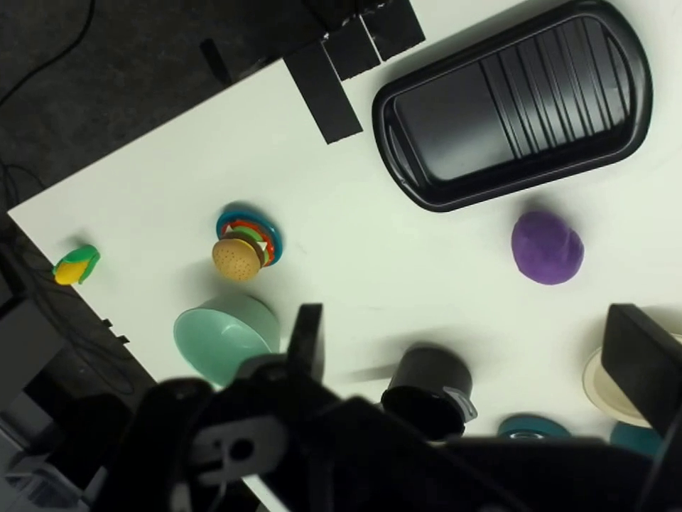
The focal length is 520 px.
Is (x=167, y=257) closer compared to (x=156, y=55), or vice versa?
(x=167, y=257)

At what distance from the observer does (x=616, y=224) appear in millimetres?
548

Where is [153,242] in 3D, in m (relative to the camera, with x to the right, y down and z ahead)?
(-0.294, -0.020, 0.828)

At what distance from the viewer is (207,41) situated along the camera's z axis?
4.982 feet

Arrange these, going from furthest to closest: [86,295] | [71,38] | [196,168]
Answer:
1. [71,38]
2. [86,295]
3. [196,168]

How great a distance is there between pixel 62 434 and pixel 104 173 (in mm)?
2221

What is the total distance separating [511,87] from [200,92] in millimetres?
1318

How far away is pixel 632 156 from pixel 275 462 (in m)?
0.51

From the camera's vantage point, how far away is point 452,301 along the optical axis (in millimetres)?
689

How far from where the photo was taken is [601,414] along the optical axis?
2.347 ft

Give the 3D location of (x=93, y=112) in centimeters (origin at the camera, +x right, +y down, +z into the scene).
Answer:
(-85.0, -49.3, 182.7)

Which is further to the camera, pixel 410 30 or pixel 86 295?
pixel 86 295

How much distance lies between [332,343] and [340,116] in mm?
375

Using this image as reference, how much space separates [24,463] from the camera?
232.8 cm

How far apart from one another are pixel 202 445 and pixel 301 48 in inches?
20.99

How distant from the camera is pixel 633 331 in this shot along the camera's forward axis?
13.8 cm

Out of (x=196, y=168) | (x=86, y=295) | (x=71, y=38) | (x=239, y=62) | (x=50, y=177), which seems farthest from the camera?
(x=50, y=177)

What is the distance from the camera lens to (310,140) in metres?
0.63

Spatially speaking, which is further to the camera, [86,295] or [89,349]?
[89,349]

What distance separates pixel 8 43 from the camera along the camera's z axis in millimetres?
1780

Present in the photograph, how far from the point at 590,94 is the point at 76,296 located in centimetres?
223.5

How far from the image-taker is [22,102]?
1.91 metres

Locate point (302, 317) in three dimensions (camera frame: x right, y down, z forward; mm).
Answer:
(-10, 17, 142)
